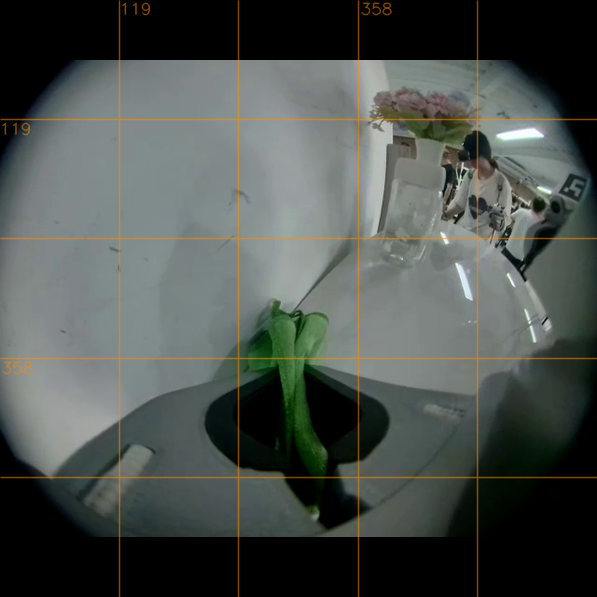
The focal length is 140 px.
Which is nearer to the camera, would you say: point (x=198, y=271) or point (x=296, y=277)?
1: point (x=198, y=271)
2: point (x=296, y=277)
1
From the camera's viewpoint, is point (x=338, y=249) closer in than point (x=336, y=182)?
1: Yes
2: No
2
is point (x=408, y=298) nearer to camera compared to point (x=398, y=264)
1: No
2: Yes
2
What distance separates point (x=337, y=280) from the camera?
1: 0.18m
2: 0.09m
1
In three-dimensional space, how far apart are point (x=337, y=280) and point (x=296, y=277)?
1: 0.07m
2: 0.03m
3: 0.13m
1
